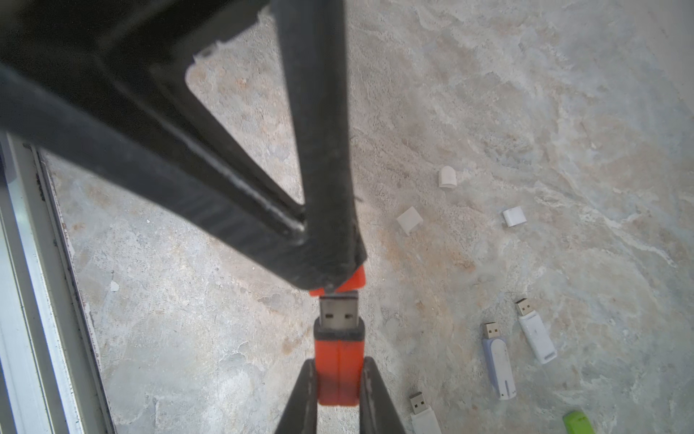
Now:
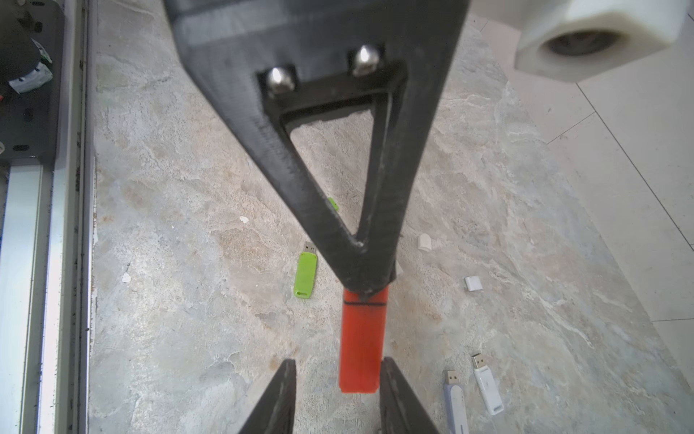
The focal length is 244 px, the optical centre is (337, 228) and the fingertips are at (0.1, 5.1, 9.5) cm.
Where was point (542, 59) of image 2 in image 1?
out of view
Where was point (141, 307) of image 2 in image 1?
[137, 313]
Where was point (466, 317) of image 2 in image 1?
[506, 259]
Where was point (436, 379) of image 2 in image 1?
[473, 334]
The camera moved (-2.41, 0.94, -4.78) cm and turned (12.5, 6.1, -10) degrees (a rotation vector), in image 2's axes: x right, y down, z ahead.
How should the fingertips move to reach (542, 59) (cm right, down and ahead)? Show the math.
In image 1: out of view, so can't triangulate
Depth ≈ 7.9 cm
Right of the camera ≈ 6.6 cm
Down from the camera ≈ -5.1 cm
Offset = (right, down, depth) - fingertips = (6.6, -5.1, 7.9) - (0.1, 5.1, 9.5) = (6.5, -10.2, -1.6) cm
Is that point where the fingertips would close? no
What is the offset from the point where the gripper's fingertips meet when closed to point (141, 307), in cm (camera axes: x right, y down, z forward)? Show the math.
In image 1: (137, 313)
Lens distortion: small
With the camera's turn undone = (137, 313) rotated by (-12.5, -6.1, 10) degrees = (45, 344)
Parallax in x = 45 - 141 = -96 px
Pixels from centre = 45 - 337 = -292 px
Depth = (focal length · move right - pixels from centre · move ahead) / parallax = (244 · (-2.41) - (-292) · (-4.78)) / (-96) = (-588.04 - 1395.76) / (-96) = -1983.8 / (-96) = 20.7 cm
Right of the camera ≈ -16.6 cm
Down from the camera ≈ 6.2 cm
Offset = (right, down, depth) - fingertips = (-16.6, 6.2, 20.7) - (0.1, 5.1, 9.5) = (-16.7, 1.1, 11.2) cm
Is that point where the fingertips would close? no
